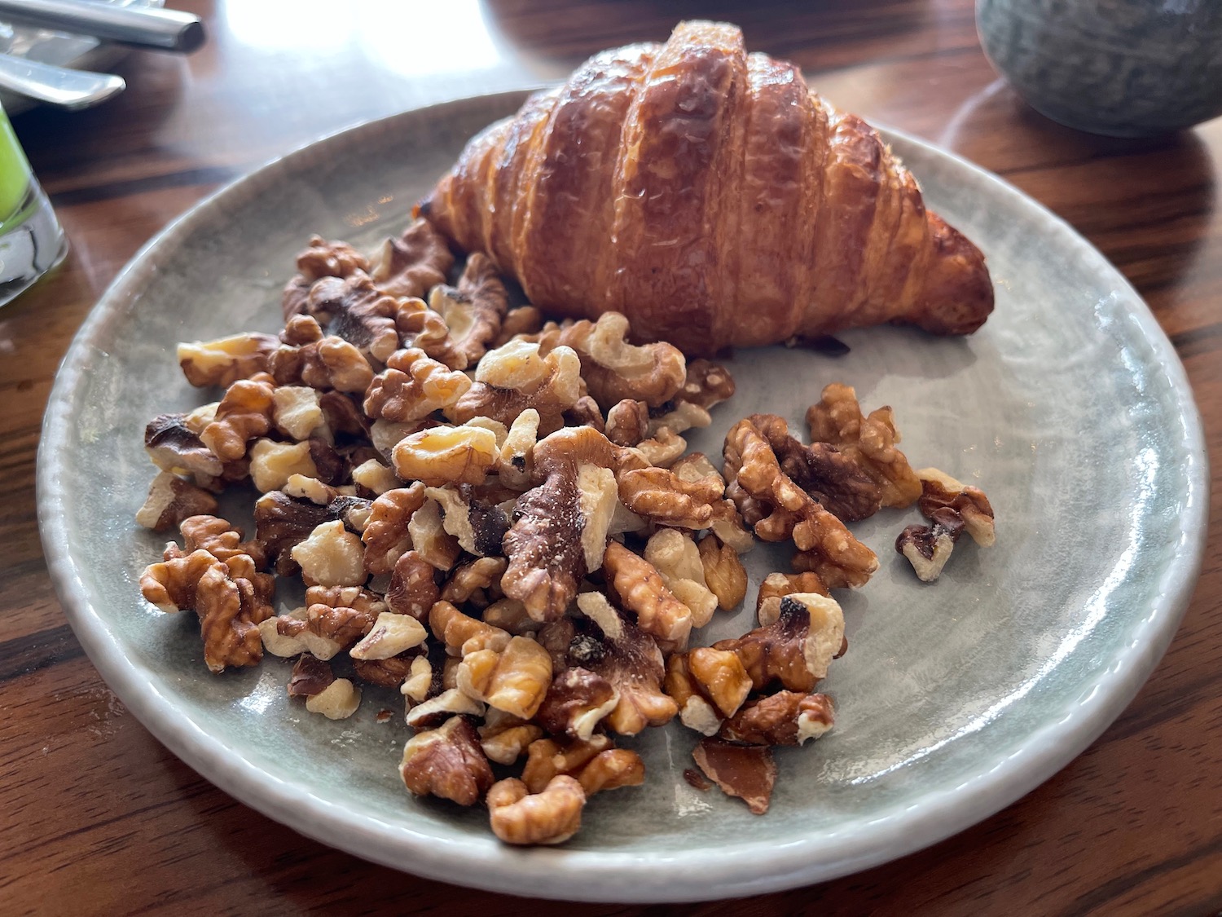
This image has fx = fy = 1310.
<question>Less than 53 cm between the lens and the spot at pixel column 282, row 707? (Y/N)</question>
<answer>Y</answer>
